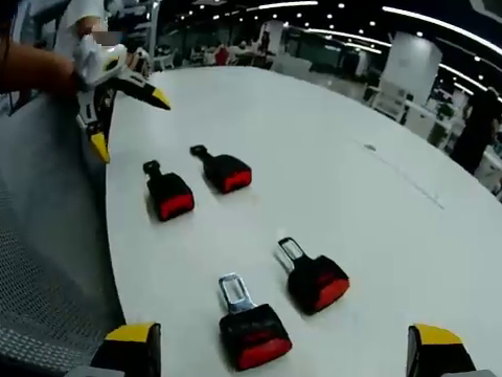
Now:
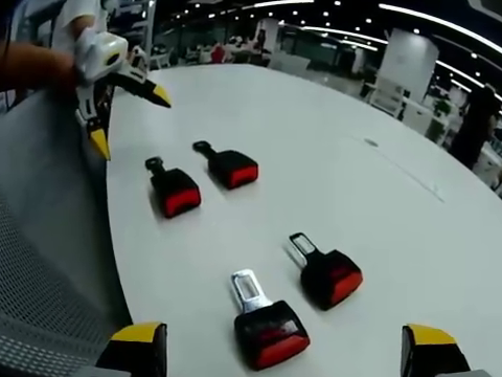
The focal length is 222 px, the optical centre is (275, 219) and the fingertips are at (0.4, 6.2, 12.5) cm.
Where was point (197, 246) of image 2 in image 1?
[189, 249]
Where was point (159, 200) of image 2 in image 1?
[154, 204]
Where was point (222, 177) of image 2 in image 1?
[216, 181]
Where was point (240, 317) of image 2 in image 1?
[225, 319]
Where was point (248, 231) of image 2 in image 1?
[239, 235]
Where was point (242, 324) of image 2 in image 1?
[226, 325]
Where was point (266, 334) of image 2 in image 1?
[249, 336]
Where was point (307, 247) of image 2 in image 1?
[296, 252]
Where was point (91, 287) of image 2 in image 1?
[90, 285]
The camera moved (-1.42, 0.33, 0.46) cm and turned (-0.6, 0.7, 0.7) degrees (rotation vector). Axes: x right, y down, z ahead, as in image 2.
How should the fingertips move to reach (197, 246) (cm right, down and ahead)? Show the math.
Same point in image 1: (189, 249)
Lens distortion: too large to triangulate
Depth by eye ≈ 22.8 cm
Right of the camera ≈ -8.4 cm
Down from the camera ≈ 3.0 cm
From the fingertips = (right, down, depth) - fingertips = (-8.4, 3.0, 22.8) - (0.4, 6.2, 12.5) = (-8.8, -3.2, 10.3) cm
Would closing now pinch that exact spot? no
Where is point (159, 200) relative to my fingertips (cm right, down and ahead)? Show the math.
Same point in image 1: (154, 204)
Lens distortion: too large to triangulate
Depth by eye ≈ 24.3 cm
Right of the camera ≈ -14.1 cm
Down from the camera ≈ -2.2 cm
From the fingertips = (right, down, depth) - fingertips = (-14.1, -2.2, 24.3) - (0.4, 6.2, 12.5) = (-14.5, -8.4, 11.8) cm
Would closing now pinch that exact spot? no
